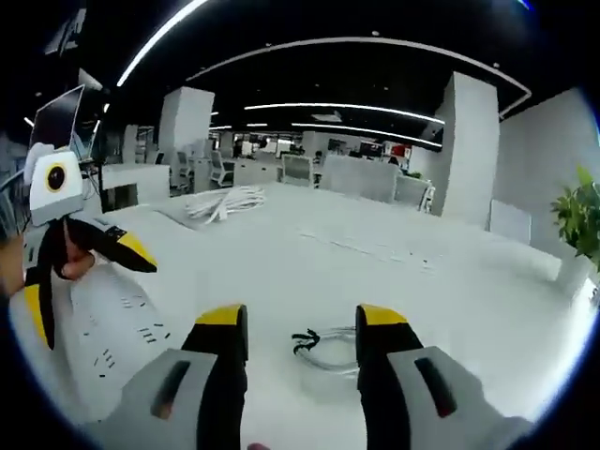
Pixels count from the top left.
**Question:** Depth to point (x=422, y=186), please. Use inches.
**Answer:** about 73in

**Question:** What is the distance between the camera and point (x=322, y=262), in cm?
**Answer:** about 29cm

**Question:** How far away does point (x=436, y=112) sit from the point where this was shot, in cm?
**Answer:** about 317cm

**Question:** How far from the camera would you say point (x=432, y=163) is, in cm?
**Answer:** about 438cm

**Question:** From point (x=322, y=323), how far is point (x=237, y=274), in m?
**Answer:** about 0.12m

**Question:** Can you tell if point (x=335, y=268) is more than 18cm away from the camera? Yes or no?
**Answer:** yes

